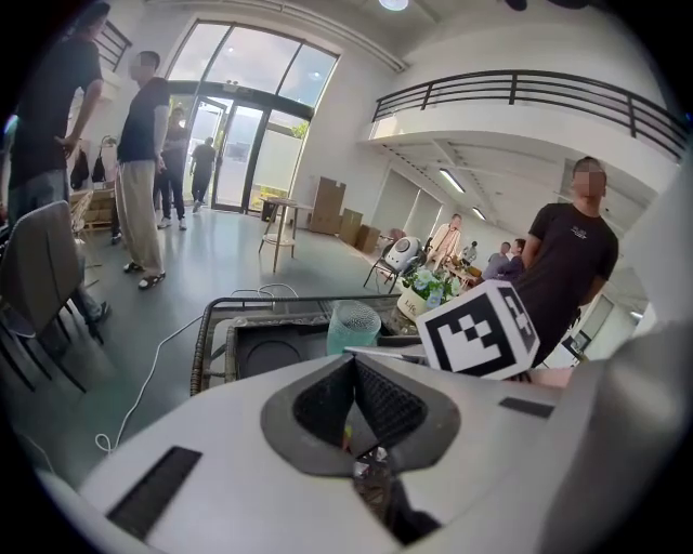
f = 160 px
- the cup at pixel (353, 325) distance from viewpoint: 23.8 cm
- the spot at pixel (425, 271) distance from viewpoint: 41.8 cm
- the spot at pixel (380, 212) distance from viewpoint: 448.9 cm
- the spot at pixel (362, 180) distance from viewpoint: 372.3 cm
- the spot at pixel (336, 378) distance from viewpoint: 8.5 cm
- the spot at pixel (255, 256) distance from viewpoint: 181.5 cm
